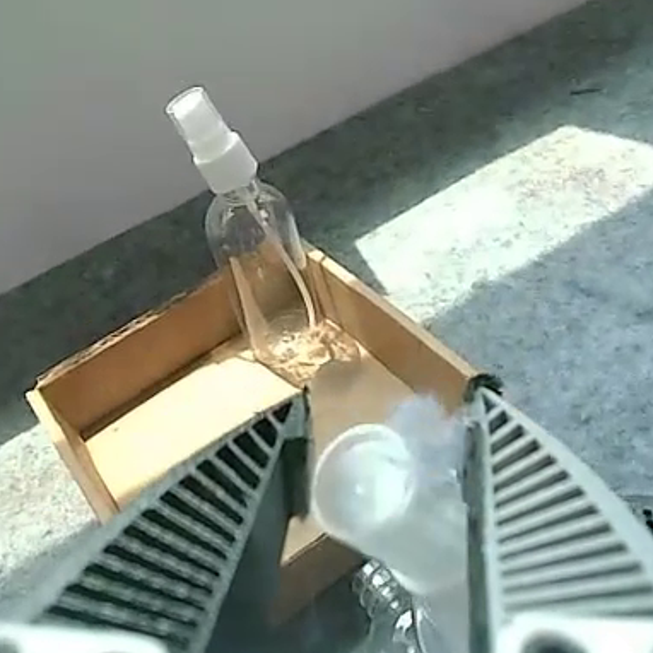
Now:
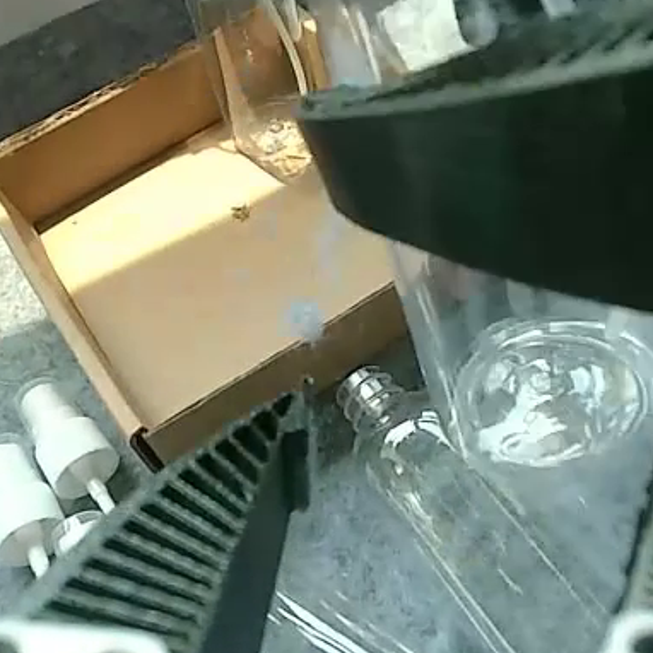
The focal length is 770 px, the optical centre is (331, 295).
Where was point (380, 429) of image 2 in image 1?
[391, 614]
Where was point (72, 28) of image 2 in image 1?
[109, 252]
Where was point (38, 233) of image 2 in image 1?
[84, 440]
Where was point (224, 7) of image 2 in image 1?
[240, 244]
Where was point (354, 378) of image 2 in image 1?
[367, 569]
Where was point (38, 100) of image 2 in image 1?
[83, 318]
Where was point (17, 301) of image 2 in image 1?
[67, 504]
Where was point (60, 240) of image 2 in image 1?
[103, 445]
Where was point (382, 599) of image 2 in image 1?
out of view
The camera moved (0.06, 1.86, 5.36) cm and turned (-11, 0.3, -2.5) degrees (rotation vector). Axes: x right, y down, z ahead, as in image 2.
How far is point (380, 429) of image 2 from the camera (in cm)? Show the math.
Match in image 1: (391, 614)
Lens distortion: small
Without the rotation = (391, 614) rotated by (11, -0.3, 2.5) degrees = (374, 454)
Parallax in y = 454 - 429 = 25 px
Pixels from centre = 454 - 295 = 159 px
Depth = (focal length · move down - pixels from centre · move ahead) / parallax = (770 · 1.86 - 159 · 5.36) / 25 = (1432.2 - 852.24) / 25 = 579.96 / 25 = 23.2 cm
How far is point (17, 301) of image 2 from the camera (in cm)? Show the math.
Match in image 1: (67, 504)
Lens distortion: small
Without the rotation = (67, 504) rotated by (11, -0.3, 2.5) degrees = (65, 340)
Parallax in x = 65 - 17 = 48 px
Pixels from centre = 65 - 331 = -266 px
Depth = (focal length · move right - pixels from centre · move ahead) / parallax = (770 · 0.06 - (-266) · 5.36) / 48 = (46.2 - (-1425.76)) / 48 = 1471.96 / 48 = 30.7 cm
